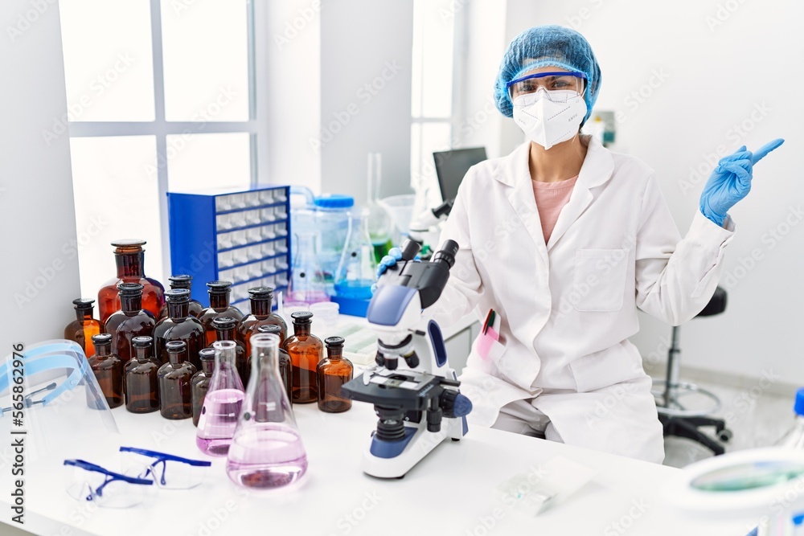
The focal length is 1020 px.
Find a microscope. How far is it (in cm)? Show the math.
Position in the image: (409, 367)
Opposite edges: (401, 476), (416, 243)
Apparent size = sqrt((416 - 401)**2 + (476 - 243)**2) = 233 px
True size ~ 35.0 cm
Depth = focal length * true size / apparent size = 1020 * 35.0 / 233 = 153.2 cm
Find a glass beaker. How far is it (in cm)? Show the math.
Position in the image: (265, 427)
Opposite edges: (265, 333), (265, 488)
Apparent size = 488 - 333 = 155 px
True size ~ 22.8 cm
Depth = focal length * true size / apparent size = 1020 * 22.8 / 155 = 150.0 cm
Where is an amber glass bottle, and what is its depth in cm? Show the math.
Position in the image: (304, 358)
Opposite edges: (302, 311), (305, 403)
Apparent size = sqrt((305 - 302)**2 + (403 - 311)**2) = 92 px
True size ~ 16.0 cm
Depth = focal length * true size / apparent size = 1020 * 16.0 / 92 = 177.4 cm
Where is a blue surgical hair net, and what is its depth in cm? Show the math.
Position in the image: (547, 55)
Opposite edges: (500, 67), (594, 55)
Apparent size = sqrt((594 - 500)**2 + (67 - 55)**2) = 95 px
True size ~ 18.0 cm
Depth = focal length * true size / apparent size = 1020 * 18.0 / 95 = 193.3 cm
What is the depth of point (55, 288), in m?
1.86
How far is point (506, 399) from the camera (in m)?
1.96
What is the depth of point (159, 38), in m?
2.21
